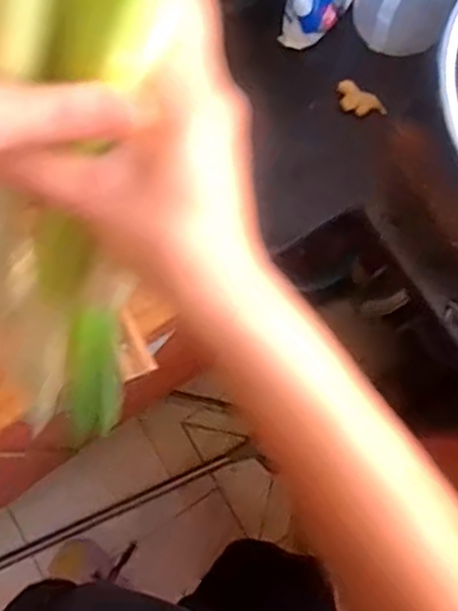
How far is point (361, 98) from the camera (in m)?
0.683
